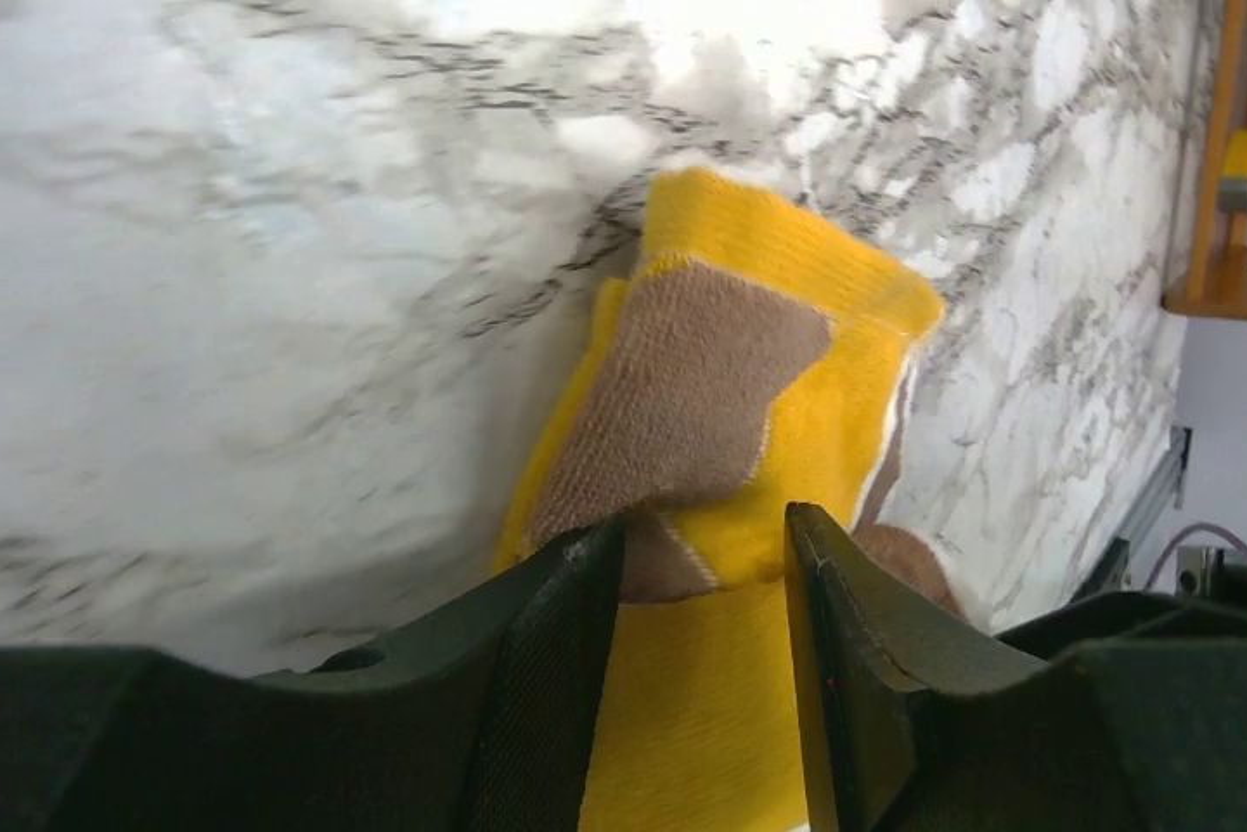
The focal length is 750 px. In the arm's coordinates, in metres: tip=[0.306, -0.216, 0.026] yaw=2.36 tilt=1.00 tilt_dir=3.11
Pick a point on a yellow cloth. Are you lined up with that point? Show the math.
Yellow cloth: at (695, 758)
Where the gripper would land if lowered straight down: (691, 516)
Offset right in the picture ≈ -0.015 m
Offset up in the picture ≈ -0.040 m
Picture right, in the arm's axes = (cos(yaw), sin(yaw)) = (cos(2.36), sin(2.36)) = (-0.710, 0.704)
Picture up, in the arm's axes = (-sin(yaw), cos(yaw)) = (-0.704, -0.710)
Move = offset right · picture right + offset up · picture up = -0.015 · (-0.710, 0.704) + (-0.040) · (-0.704, -0.710) = (0.039, 0.018) m
Target = tip + move = (0.306, -0.216) + (0.039, 0.018) = (0.345, -0.198) m
Distance to move = √(0.039² + 0.018²) = 0.043 m
Lined up (within 0.02 m)? 0.043 ≥ 0.02, so no
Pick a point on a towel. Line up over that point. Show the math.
Towel: at (731, 415)
Where the gripper would land if lowered straight down: (691, 516)
Offset right in the picture ≈ 0.004 m
Offset up in the picture ≈ 0.022 m
Picture right, in the arm's axes = (cos(yaw), sin(yaw)) = (cos(2.36), sin(2.36)) = (-0.710, 0.704)
Picture up, in the arm's axes = (-sin(yaw), cos(yaw)) = (-0.704, -0.710)
Move = offset right · picture right + offset up · picture up = 0.004 · (-0.710, 0.704) + 0.022 · (-0.704, -0.710) = (-0.018, -0.013) m
Target = tip + move = (0.306, -0.216) + (-0.018, -0.013) = (0.288, -0.229) m
Distance to move = √((-0.018)² + (-0.013)²) = 0.022 m
Lined up already (within 0.02 m)? 0.022 ≥ 0.02, so no
